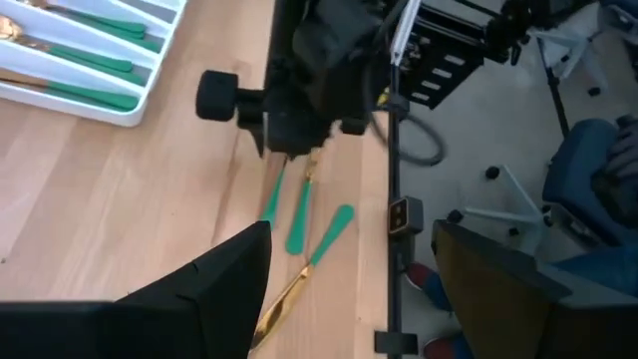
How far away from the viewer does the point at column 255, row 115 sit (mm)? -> 342 mm.
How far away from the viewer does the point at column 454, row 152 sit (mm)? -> Close to 1683 mm.
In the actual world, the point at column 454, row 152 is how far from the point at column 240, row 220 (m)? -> Just about 1.52 m.
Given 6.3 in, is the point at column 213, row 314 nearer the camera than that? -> yep
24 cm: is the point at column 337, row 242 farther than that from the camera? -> yep
